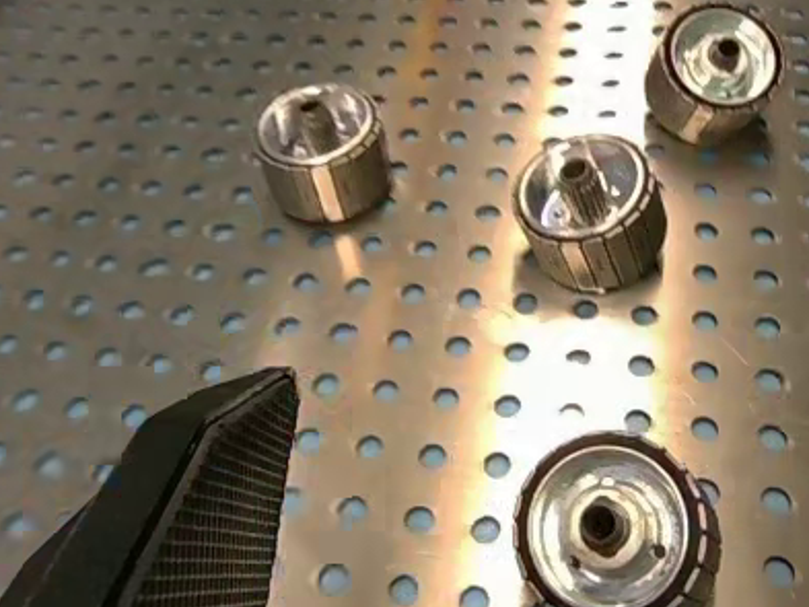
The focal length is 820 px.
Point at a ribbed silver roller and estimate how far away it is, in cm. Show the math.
Location: (587, 200)
Opposite edges: (560, 143), (626, 283)
Apparent span = √((626 − 560)² + (283 − 143)²) = 155 px
Real span ≈ 4.3 cm
Depth = focal length × real span ÷ apparent span = 820 × 4.3 ÷ 155 = 22.7 cm
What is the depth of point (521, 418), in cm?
20.8
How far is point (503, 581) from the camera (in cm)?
18.3
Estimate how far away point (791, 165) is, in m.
0.26
